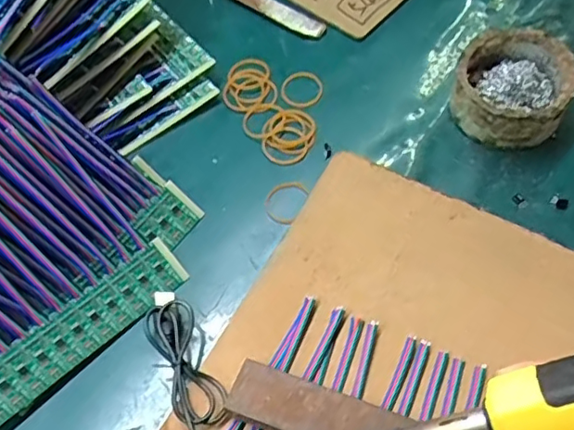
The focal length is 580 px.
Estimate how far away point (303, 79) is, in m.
0.44
